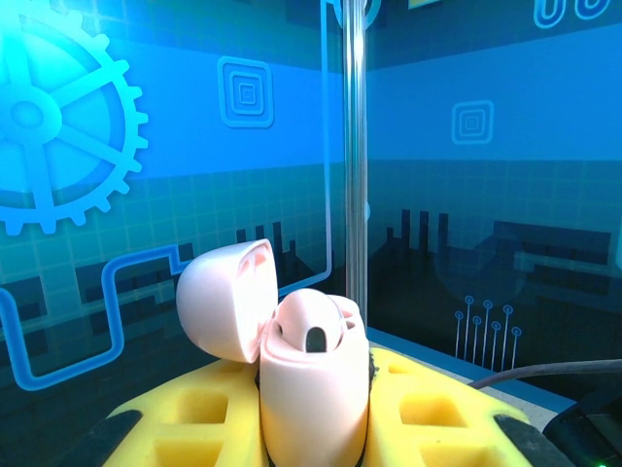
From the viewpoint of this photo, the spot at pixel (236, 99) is 65.4cm away.
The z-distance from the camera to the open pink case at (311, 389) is 6.0cm.
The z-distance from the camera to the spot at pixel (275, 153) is 72.9cm.
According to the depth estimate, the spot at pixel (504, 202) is 67.7cm from the camera.
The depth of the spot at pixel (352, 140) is 85.1cm.
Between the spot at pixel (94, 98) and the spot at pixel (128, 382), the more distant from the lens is the spot at pixel (128, 382).
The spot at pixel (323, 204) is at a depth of 84.0cm.
